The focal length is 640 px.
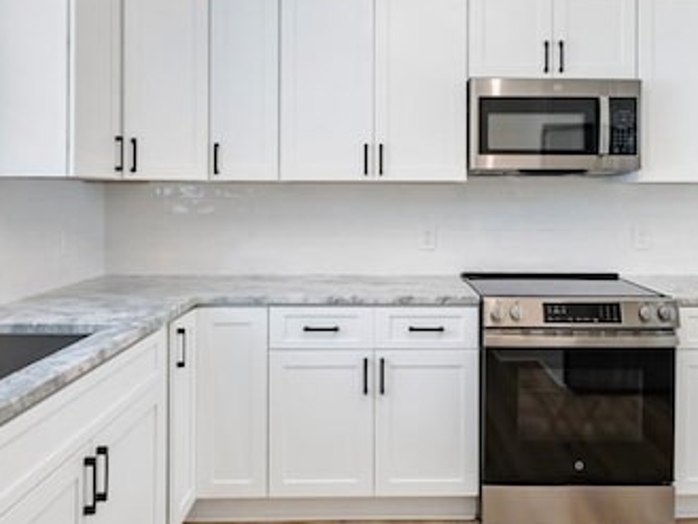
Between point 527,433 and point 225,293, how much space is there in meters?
1.30

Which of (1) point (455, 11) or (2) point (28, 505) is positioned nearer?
(2) point (28, 505)

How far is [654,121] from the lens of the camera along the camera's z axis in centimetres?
276

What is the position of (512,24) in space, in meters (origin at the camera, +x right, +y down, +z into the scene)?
(0.73, -1.07, 2.74)

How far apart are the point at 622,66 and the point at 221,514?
255 centimetres

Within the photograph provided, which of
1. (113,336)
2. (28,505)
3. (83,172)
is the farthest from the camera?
(83,172)

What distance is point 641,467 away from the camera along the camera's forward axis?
256 cm

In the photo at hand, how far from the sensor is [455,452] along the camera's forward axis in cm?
266

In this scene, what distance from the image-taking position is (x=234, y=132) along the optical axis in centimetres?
284

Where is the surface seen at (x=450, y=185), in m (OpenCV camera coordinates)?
(0.51, -0.38, 3.12)

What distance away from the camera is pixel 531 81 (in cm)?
268

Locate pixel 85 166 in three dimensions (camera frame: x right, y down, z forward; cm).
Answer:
(-94, -35, 234)

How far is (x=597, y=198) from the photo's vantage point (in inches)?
122

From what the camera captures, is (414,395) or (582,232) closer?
(414,395)

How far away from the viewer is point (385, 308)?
2610 mm

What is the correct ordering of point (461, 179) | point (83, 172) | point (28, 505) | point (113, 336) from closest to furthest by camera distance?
point (28, 505)
point (113, 336)
point (83, 172)
point (461, 179)

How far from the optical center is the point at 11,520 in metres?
1.41

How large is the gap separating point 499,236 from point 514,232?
3.0 inches

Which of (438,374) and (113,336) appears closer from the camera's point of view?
(113,336)

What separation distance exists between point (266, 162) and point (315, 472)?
1.30 m

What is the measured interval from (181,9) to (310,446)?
1.91m

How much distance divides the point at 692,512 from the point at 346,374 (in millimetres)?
1524

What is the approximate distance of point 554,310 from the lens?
249 centimetres
